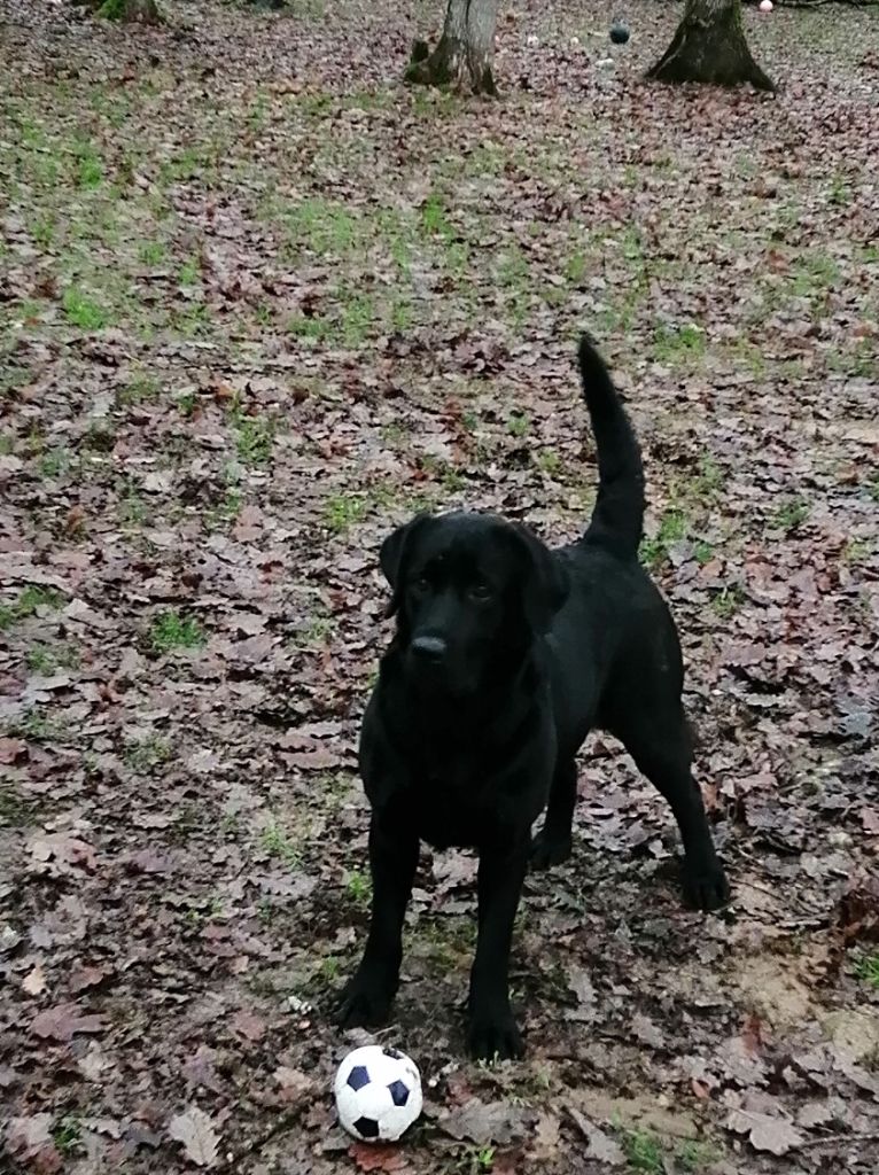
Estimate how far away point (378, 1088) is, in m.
3.244
